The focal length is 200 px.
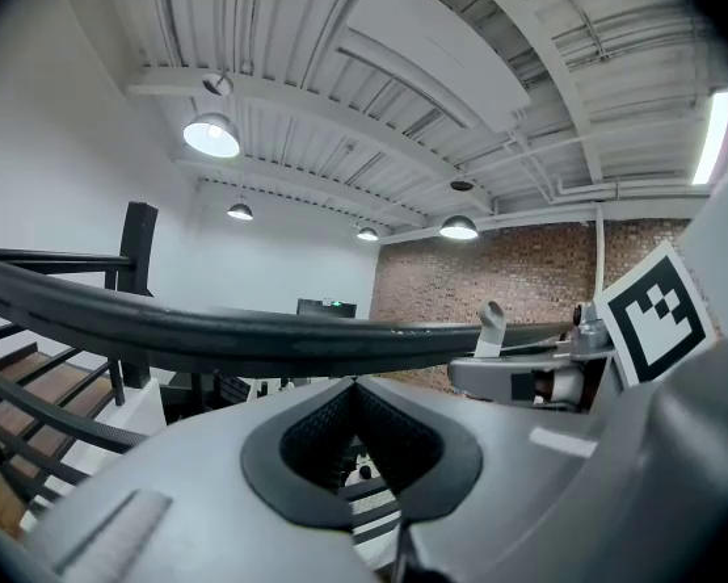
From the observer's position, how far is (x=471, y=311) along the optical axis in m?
3.541

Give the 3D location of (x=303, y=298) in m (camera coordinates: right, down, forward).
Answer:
(-1.697, 0.208, 5.398)

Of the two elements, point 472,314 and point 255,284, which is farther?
point 255,284

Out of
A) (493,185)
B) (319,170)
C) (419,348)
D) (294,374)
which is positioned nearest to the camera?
(294,374)

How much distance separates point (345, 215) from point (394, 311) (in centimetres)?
319.2

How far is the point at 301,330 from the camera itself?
22.6cm

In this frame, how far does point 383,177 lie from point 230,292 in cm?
444.2

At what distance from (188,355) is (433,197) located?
4511 mm

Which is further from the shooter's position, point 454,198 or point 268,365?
point 454,198

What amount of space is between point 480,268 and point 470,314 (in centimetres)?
89.0

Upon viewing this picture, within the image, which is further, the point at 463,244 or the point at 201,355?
the point at 463,244

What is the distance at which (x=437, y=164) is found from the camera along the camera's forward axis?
236.8cm

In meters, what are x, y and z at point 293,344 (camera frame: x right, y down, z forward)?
(-0.082, 0.062, 0.217)

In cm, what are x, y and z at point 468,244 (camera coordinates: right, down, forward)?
(214.0, -93.3, 373.3)

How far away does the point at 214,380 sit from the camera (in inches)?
132.19

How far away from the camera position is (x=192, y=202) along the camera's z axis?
3452mm

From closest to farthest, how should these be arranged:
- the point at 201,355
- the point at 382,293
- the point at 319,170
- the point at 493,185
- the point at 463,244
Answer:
1. the point at 201,355
2. the point at 493,185
3. the point at 319,170
4. the point at 463,244
5. the point at 382,293

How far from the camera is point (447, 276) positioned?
161.90 inches

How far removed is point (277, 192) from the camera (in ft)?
14.715

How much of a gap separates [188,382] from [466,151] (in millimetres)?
6727

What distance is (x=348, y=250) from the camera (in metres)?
5.921

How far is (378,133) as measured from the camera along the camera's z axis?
75.45 inches

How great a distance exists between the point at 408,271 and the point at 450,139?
3.473 metres
